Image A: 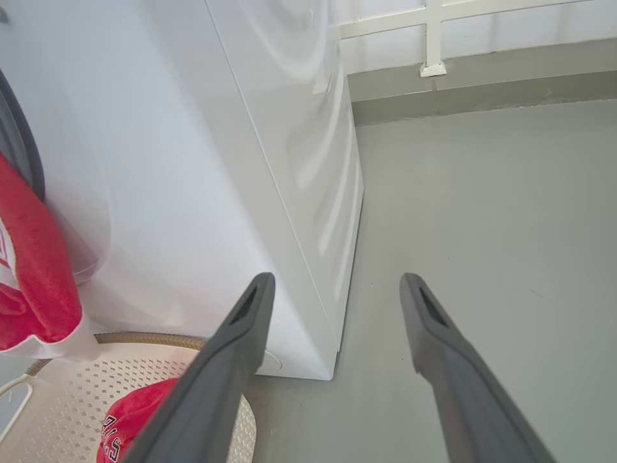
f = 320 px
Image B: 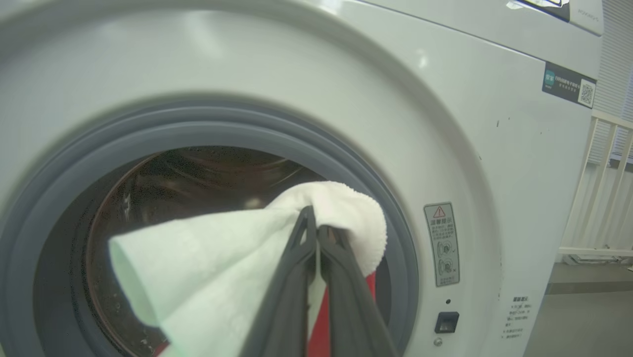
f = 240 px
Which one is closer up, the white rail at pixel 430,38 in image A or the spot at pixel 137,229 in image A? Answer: Closer: the spot at pixel 137,229 in image A
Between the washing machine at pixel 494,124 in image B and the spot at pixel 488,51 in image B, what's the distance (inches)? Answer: Approximately 2.2 in.
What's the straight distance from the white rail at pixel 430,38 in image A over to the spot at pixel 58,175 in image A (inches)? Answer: About 36.5 in, straight-line.
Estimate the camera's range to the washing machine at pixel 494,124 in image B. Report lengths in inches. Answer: The washing machine at pixel 494,124 in image B sits about 7.3 in away.
